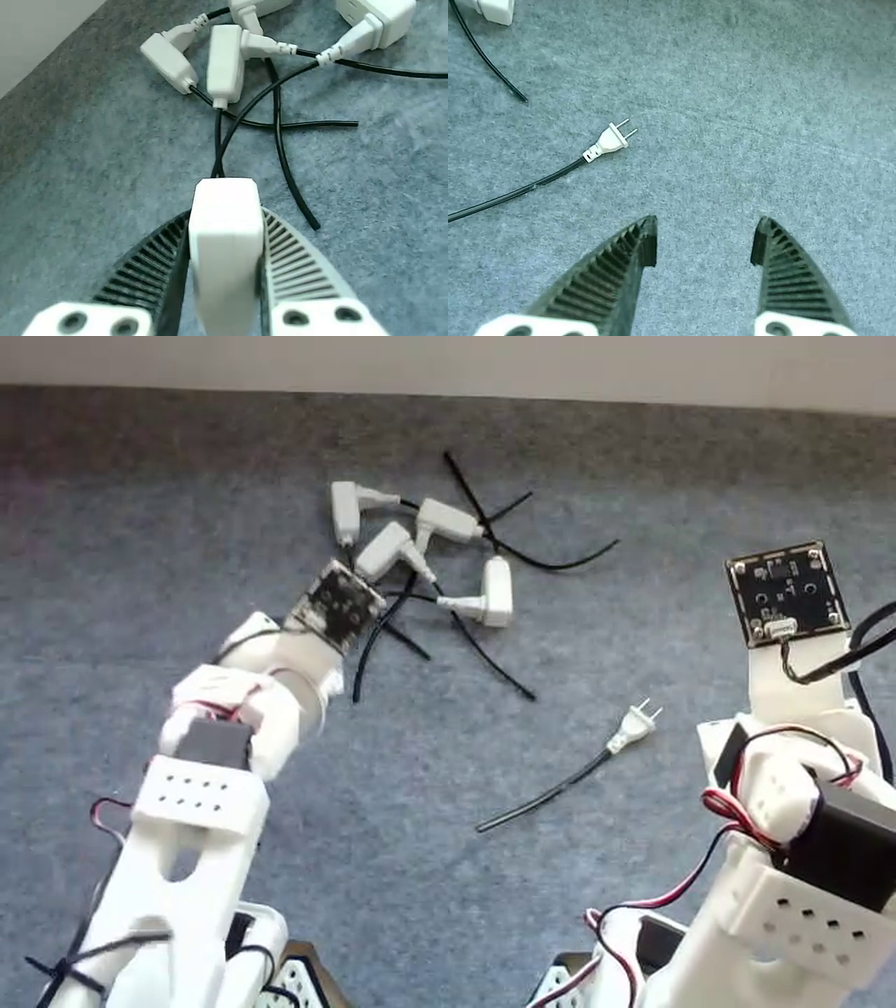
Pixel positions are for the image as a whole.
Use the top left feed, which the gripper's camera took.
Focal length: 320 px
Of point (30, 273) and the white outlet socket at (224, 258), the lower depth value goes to the white outlet socket at (224, 258).
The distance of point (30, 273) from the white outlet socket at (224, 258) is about 28.1 centimeters.
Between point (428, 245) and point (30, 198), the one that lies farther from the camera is point (30, 198).
